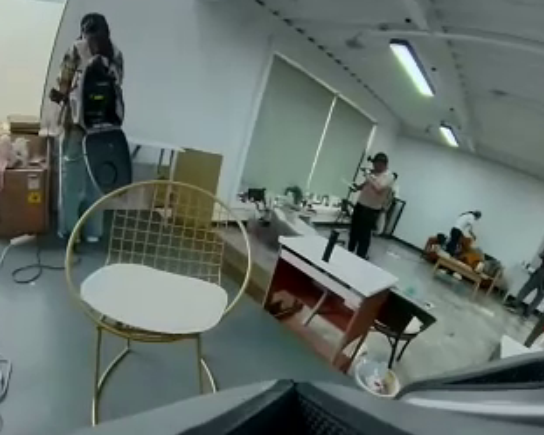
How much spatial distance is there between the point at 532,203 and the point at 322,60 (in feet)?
15.823

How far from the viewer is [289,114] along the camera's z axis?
4.011 m

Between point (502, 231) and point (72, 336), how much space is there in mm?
6522

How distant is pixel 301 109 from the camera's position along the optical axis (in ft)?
13.583

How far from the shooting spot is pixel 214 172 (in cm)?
334.6

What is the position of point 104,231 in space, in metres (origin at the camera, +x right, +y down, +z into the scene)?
(-1.395, 0.084, 2.026)

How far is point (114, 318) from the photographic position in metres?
0.549

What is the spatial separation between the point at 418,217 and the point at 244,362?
5550 mm

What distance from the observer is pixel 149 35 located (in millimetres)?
2366

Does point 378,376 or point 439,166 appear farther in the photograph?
point 439,166

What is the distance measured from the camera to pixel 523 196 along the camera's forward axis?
4068mm

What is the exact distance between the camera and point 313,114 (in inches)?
172.11

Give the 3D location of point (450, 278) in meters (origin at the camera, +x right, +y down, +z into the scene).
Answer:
(3.377, 1.084, 4.296)

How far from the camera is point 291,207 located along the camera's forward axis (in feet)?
14.874

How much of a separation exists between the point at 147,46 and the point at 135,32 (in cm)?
18.6

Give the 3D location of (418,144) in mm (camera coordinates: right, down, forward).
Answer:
(3268, -1739, 5477)

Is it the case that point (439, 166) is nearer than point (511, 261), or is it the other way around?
point (511, 261)

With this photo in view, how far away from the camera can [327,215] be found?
5.311 m

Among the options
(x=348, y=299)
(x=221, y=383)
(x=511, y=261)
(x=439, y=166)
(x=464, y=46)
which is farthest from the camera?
(x=439, y=166)

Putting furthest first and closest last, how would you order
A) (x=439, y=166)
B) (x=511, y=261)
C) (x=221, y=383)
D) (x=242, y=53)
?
(x=439, y=166) → (x=511, y=261) → (x=242, y=53) → (x=221, y=383)

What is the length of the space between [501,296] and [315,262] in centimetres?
544.6

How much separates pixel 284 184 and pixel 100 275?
3.932 meters
